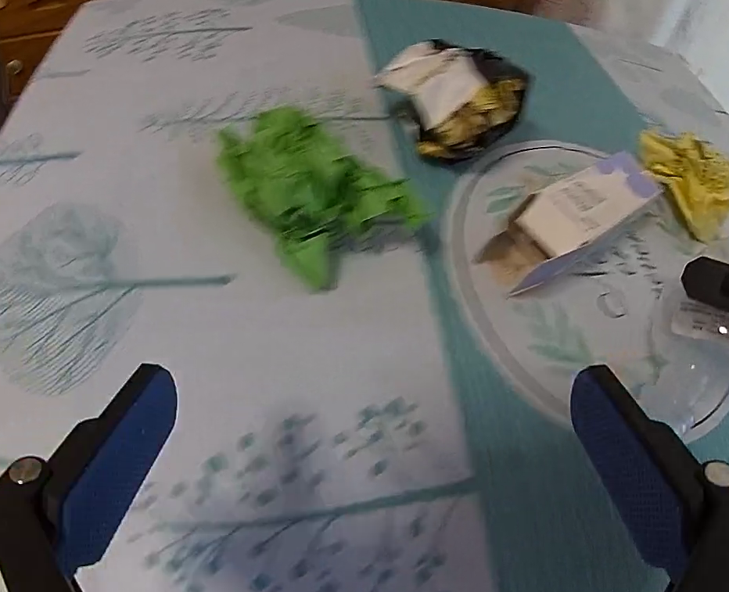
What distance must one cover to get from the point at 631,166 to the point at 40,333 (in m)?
0.311

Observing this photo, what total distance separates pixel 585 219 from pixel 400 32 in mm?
231

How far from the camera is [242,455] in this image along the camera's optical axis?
0.165m

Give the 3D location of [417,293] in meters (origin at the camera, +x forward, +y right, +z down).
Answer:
(0.214, 0.023, -0.001)

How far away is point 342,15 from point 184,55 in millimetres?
138

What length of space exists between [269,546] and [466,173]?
0.211 m

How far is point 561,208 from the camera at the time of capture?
0.209m

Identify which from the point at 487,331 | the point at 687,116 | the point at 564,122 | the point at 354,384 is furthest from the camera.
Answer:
the point at 687,116

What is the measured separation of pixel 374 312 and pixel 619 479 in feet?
0.439

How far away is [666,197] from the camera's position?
0.283m

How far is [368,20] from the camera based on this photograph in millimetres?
345

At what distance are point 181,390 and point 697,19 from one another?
713 millimetres

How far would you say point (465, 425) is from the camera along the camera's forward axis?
184 millimetres

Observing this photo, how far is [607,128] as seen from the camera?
0.314m

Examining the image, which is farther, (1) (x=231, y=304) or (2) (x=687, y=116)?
(2) (x=687, y=116)

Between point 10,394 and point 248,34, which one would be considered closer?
point 10,394

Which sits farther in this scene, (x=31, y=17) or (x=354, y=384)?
(x=31, y=17)

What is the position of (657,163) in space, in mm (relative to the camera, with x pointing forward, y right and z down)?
(273, 198, -84)

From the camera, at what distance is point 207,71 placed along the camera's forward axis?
0.918 ft

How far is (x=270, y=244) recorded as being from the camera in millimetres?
216

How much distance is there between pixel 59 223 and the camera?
0.202 m

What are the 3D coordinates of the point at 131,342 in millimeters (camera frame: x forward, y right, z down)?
(180, -94, 21)

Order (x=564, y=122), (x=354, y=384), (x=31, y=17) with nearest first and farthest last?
(x=354, y=384)
(x=564, y=122)
(x=31, y=17)
